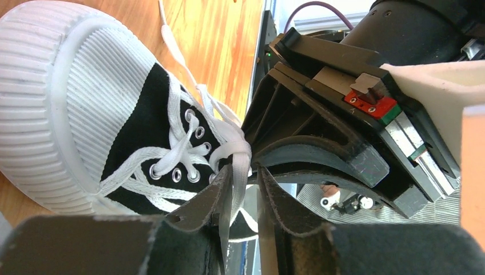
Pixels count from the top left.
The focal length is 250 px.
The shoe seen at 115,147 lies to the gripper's left.
